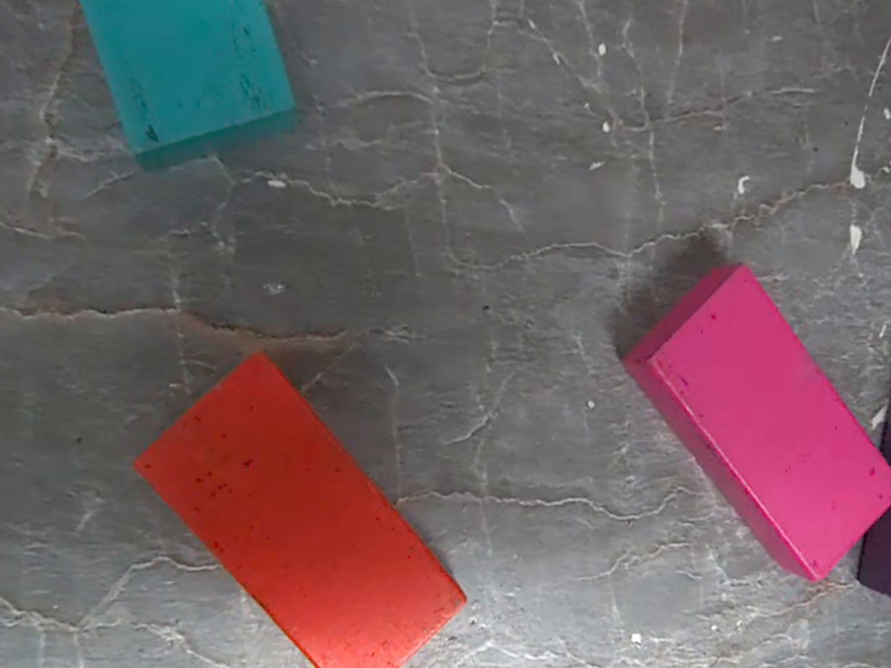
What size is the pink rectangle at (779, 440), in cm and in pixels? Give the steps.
Real span ≈ 6.2 cm
Opposite edges: (678, 305), (855, 542)
Span in pixels = √((855 − 678)² + (542 − 305)²) = 296 px
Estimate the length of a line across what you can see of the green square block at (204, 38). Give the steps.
Real span ≈ 2.9 cm
Opposite edges: (103, 70), (269, 19)
Span in pixels = √((269 − 103)² + (70 − 19)²) = 174 px
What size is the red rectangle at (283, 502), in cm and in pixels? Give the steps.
Real span ≈ 5.9 cm
Opposite edges: (195, 405), (415, 649)
Span in pixels = √((415 − 195)² + (649 − 405)²) = 329 px
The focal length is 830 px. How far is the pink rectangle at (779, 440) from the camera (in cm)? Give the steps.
Distance = focal length × real span ÷ span in pixels = 830 × 6.2 ÷ 296 = 17.4 cm
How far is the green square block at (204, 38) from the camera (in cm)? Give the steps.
Distance = focal length × real span ÷ span in pixels = 830 × 2.9 ÷ 174 = 13.8 cm
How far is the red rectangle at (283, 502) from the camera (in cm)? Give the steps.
Distance = focal length × real span ÷ span in pixels = 830 × 5.9 ÷ 329 = 14.9 cm
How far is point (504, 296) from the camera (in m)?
0.171
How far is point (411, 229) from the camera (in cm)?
16.6
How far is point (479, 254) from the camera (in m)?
0.169
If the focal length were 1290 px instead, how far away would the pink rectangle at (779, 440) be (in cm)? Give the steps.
Distance = focal length × real span ÷ span in pixels = 1290 × 6.2 ÷ 296 = 27.0 cm
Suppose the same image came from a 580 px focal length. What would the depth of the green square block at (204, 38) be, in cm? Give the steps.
Distance = focal length × real span ÷ span in pixels = 580 × 2.9 ÷ 174 = 9.7 cm
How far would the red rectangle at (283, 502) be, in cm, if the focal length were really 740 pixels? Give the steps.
Distance = focal length × real span ÷ span in pixels = 740 × 5.9 ÷ 329 = 13.3 cm
